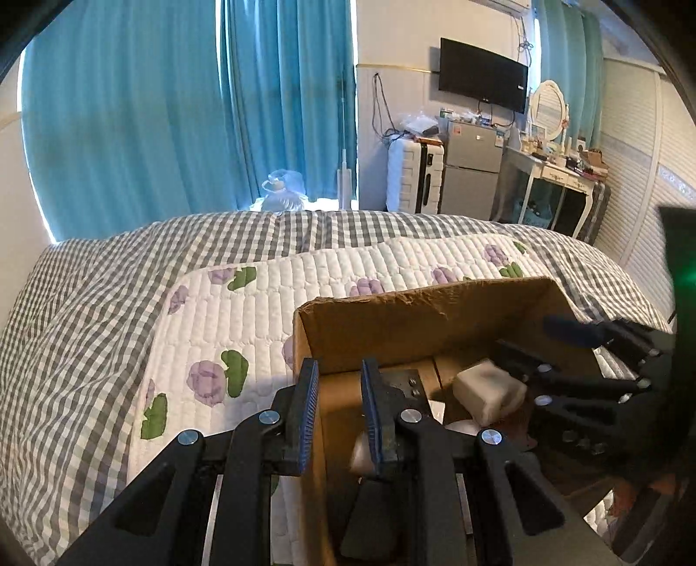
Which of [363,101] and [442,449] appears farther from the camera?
[363,101]

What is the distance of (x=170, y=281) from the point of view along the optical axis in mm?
300

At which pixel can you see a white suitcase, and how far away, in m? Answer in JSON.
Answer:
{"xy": [413, 174], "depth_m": 1.434}

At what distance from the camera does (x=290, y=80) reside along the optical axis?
141.2 cm

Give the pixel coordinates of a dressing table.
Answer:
(561,174)

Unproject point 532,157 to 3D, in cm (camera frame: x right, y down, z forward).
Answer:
(127.9, -92.2, 123.2)

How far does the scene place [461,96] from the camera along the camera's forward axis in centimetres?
134.6

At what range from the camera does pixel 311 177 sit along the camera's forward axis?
6.288 feet

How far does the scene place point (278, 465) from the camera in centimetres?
6.4

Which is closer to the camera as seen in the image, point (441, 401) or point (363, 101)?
point (441, 401)

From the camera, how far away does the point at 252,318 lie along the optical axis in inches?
11.06

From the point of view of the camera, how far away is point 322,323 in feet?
0.57

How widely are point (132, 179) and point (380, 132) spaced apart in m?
1.58

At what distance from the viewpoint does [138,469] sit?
13.5cm

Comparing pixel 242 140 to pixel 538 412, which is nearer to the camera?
pixel 538 412

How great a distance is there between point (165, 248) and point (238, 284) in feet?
0.55

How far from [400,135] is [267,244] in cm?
154.1

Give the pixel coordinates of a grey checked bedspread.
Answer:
(78, 331)

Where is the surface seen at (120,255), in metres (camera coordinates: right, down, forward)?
(-0.387, -0.075, 0.356)

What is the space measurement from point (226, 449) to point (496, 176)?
191.6 centimetres

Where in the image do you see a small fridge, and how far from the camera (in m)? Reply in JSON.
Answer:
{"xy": [472, 170], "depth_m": 1.401}
